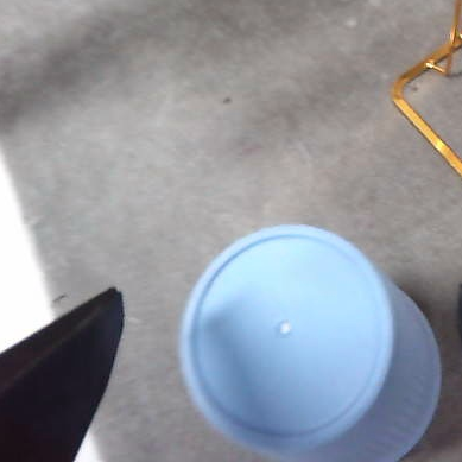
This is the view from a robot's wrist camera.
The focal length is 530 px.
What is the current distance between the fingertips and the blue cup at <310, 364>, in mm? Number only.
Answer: 24
